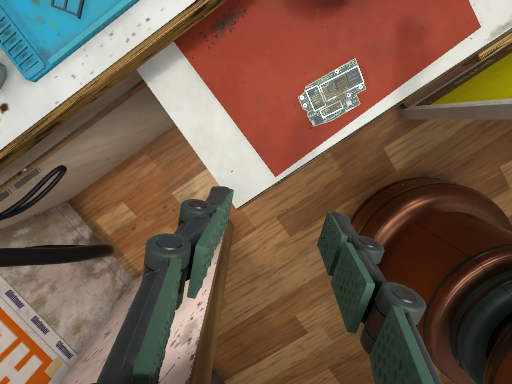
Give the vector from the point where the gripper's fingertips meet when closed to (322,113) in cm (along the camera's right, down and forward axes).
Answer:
(6.0, -10.6, 16.0)

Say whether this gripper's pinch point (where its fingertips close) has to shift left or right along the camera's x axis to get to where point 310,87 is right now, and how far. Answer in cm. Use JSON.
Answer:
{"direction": "right", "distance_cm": 4.6}

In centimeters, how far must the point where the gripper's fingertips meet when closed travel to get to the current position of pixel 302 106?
19.8

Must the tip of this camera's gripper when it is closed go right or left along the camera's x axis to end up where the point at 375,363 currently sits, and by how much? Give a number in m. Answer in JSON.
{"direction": "right", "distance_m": 0.030}

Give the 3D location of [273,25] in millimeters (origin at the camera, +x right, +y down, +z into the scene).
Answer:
(18, -168, 310)

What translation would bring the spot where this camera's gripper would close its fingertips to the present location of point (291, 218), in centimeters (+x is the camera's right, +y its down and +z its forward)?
(11.6, 7.3, 93.1)

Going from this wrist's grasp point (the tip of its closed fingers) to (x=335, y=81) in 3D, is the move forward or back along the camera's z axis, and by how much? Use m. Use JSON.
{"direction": "forward", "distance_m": 0.152}

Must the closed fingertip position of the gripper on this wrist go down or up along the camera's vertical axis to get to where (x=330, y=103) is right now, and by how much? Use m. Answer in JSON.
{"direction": "up", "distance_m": 0.116}

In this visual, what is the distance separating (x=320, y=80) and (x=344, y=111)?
0.042m

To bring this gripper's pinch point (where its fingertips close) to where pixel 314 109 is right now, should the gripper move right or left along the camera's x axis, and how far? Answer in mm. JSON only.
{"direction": "right", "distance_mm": 51}

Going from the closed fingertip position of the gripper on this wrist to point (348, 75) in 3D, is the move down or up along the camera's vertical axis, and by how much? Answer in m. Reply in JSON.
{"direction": "up", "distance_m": 0.144}

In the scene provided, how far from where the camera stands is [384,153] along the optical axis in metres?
1.052

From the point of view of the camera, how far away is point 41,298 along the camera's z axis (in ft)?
2.553

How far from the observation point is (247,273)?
3.762ft

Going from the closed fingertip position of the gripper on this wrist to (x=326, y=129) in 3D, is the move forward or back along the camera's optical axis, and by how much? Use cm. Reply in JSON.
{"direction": "forward", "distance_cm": 16.6}

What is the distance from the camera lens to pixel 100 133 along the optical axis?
53.0 cm

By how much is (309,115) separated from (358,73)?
0.213ft

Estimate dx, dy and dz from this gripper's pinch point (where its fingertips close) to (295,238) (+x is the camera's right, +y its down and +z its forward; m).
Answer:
(0.133, 0.147, 0.949)

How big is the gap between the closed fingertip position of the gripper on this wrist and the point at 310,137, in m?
0.193
